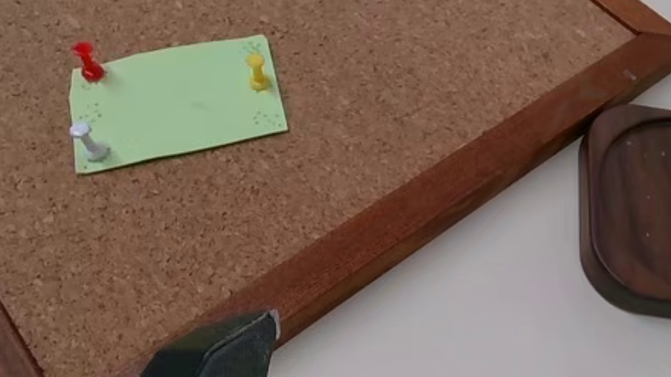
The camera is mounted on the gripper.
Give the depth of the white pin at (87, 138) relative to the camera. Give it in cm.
20.1 centimetres.
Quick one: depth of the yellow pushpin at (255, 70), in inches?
8.8 inches.
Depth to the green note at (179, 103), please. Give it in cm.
22.2 centimetres.
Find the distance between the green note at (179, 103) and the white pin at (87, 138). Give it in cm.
3.6 centimetres.
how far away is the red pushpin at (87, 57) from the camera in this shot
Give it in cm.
21.8 centimetres.
